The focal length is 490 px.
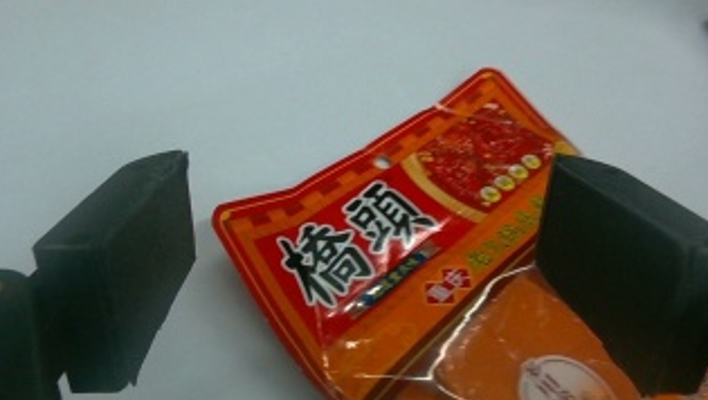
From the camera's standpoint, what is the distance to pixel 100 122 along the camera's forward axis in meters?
0.206

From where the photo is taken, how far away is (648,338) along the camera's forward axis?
79 millimetres

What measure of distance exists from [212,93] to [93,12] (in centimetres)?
8.2

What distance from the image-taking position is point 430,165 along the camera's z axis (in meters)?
0.225

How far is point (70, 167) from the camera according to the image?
19.1 cm

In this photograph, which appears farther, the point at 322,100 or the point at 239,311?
the point at 322,100

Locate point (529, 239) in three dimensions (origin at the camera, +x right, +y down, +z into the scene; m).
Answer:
(0.070, 0.016, 0.199)

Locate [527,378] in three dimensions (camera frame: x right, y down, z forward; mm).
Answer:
(56, 58, 160)

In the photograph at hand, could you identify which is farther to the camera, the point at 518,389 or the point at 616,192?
the point at 518,389

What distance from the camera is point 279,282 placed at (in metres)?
0.166

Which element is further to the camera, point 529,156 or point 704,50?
point 704,50

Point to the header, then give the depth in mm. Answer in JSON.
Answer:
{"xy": [387, 241], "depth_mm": 193}

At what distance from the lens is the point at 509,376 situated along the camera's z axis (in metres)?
0.160

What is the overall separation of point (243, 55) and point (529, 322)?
0.601 feet

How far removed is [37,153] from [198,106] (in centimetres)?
6.9

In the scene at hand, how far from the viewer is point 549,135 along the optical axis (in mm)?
252

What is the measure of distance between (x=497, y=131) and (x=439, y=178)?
51 millimetres

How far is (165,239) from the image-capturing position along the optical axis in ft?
0.285
